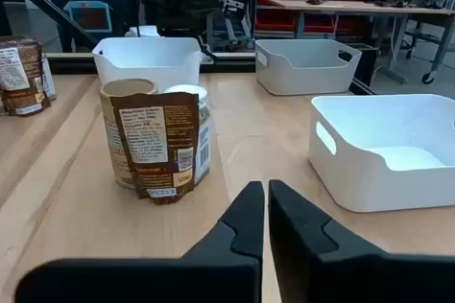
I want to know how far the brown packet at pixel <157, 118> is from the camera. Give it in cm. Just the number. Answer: 29.4
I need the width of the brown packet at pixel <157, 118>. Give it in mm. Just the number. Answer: 70
